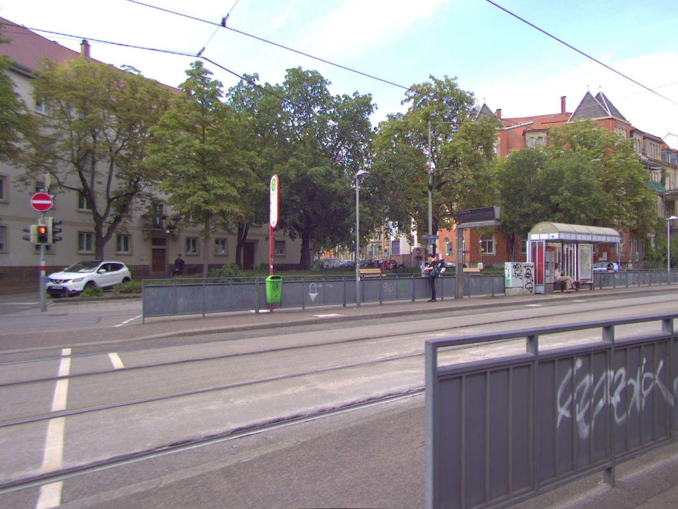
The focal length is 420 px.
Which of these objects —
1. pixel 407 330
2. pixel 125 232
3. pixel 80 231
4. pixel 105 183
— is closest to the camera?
pixel 407 330

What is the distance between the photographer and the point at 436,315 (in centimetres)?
1092

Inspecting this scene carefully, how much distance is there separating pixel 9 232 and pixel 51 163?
17.5 ft

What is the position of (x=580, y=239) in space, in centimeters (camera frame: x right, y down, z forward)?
(1187, -69, 2036)

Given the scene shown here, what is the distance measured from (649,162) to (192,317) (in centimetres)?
5643

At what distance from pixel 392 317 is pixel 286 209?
15355mm

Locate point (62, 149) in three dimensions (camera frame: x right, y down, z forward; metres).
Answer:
(-16.97, -6.22, 25.93)

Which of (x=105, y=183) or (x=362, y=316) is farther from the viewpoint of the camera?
(x=105, y=183)

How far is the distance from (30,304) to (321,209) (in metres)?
15.3

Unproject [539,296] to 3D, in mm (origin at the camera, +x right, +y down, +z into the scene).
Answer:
(7318, 1476, 15087)

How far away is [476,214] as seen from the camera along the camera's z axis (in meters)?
14.8

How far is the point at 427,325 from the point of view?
936cm

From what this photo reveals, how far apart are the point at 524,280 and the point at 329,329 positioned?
11880 millimetres

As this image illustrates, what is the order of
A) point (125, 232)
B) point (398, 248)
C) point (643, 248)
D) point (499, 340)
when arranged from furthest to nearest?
point (398, 248)
point (643, 248)
point (125, 232)
point (499, 340)

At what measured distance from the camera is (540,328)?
9020 mm

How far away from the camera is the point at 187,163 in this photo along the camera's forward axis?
19.7 metres

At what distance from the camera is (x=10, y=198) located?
26.8 m

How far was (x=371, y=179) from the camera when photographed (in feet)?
90.6

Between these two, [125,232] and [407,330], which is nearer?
[407,330]

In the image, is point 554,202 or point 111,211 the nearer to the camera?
point 111,211

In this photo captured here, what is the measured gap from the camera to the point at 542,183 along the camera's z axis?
1346 inches

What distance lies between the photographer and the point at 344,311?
10.5 meters

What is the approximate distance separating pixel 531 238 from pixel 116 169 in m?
28.7
